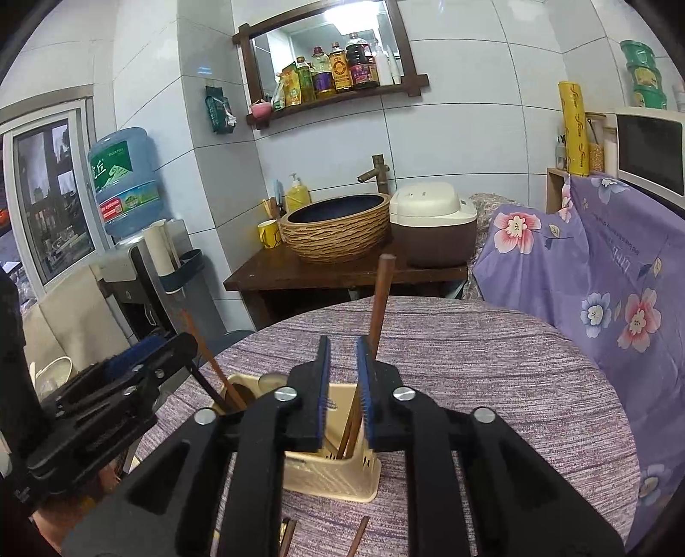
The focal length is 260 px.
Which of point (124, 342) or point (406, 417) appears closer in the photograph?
point (406, 417)

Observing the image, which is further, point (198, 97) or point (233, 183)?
point (233, 183)

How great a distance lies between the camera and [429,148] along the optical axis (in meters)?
0.926

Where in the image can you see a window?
[46, 201]

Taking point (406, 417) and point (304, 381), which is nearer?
point (406, 417)

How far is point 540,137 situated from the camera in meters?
0.757

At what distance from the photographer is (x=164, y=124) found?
0.684 meters

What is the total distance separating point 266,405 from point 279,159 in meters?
1.194

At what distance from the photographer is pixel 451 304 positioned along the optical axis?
19.84 inches

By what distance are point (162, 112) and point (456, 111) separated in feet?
3.715

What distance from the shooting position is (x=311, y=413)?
0.227ft

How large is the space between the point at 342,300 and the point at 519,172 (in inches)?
37.58

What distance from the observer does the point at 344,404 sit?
0.702ft

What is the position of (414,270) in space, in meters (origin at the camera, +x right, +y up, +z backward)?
(0.190, 0.017, -0.681)

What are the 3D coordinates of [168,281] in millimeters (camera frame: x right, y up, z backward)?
(-575, -15, -729)

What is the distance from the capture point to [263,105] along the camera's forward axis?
88.2 centimetres

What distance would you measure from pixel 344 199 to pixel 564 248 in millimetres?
811

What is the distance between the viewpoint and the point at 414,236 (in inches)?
24.67
